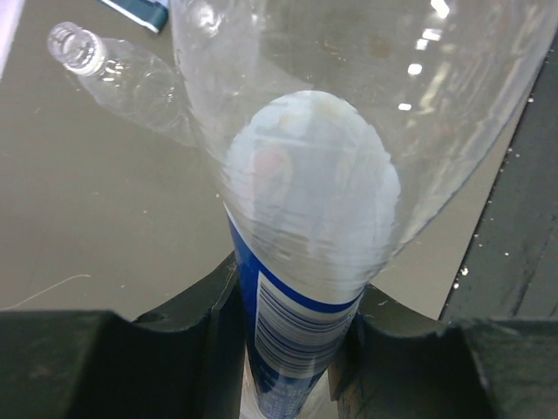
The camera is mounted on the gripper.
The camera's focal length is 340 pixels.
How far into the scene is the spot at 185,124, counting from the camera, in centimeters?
35.9 centimeters
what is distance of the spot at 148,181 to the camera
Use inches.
17.8 inches
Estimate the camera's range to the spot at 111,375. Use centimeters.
3.6 centimeters
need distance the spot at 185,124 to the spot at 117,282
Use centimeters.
24.6 centimeters
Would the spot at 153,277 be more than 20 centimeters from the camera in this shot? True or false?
true
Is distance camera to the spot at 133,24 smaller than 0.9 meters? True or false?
true
